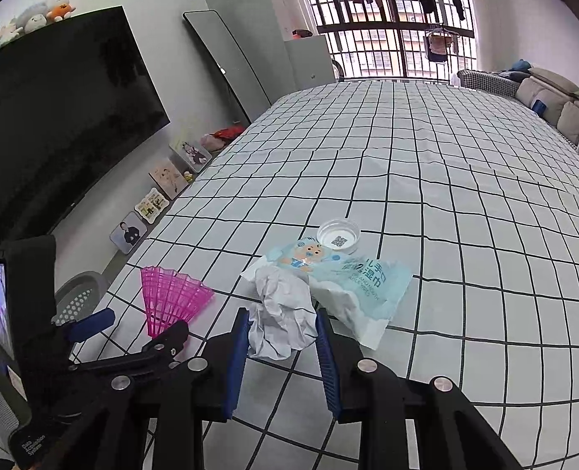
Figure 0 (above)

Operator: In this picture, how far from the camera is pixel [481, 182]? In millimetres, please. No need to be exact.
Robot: 250 mm
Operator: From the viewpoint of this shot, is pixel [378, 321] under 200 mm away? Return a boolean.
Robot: True
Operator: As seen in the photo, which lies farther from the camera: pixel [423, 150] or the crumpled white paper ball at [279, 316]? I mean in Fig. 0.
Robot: Pixel [423, 150]
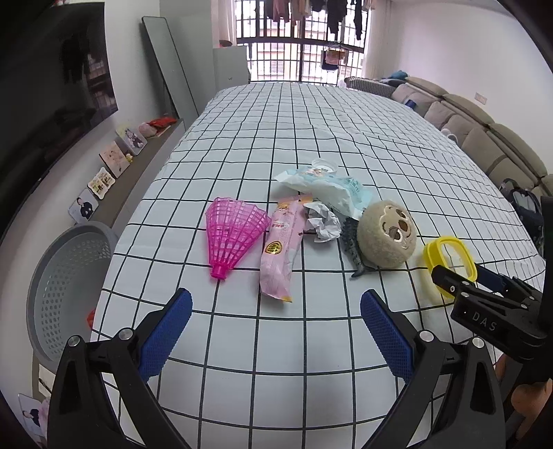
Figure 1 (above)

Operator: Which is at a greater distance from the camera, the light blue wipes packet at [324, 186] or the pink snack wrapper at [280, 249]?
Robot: The light blue wipes packet
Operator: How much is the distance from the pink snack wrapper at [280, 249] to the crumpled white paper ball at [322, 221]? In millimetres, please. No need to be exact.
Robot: 54 mm
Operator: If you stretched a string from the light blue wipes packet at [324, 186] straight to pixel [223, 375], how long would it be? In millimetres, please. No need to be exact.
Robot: 209 mm
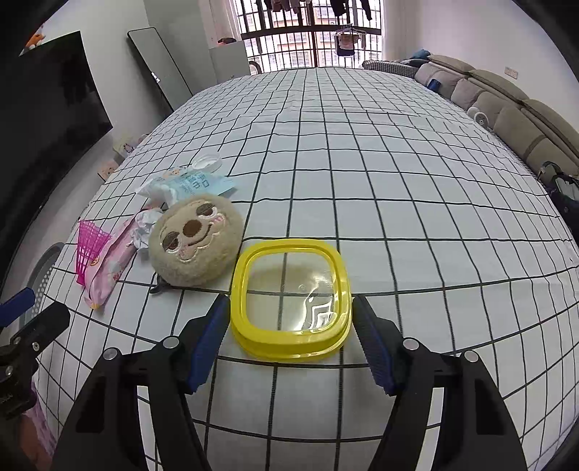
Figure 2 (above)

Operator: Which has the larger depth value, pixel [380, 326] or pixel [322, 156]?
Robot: Pixel [322, 156]
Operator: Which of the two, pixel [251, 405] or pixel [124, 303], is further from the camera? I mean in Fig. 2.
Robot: Pixel [124, 303]
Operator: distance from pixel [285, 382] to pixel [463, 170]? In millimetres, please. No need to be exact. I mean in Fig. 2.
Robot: 306 mm
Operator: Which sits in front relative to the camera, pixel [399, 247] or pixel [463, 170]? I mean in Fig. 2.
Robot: Pixel [399, 247]
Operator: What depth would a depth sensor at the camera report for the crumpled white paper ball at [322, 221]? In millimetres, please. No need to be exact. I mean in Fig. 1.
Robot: 203 mm
